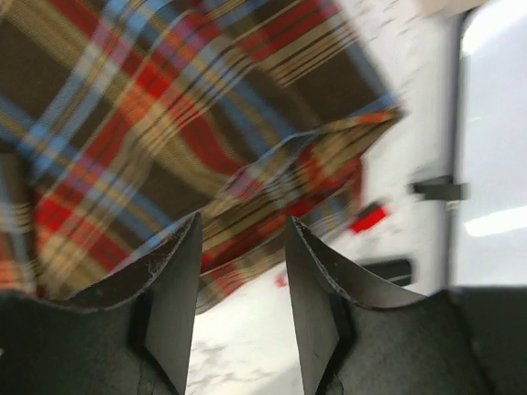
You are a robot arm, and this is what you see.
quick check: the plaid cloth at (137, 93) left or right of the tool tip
left
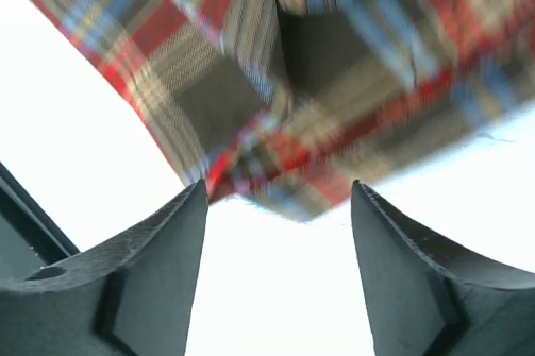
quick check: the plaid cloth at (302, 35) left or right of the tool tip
right
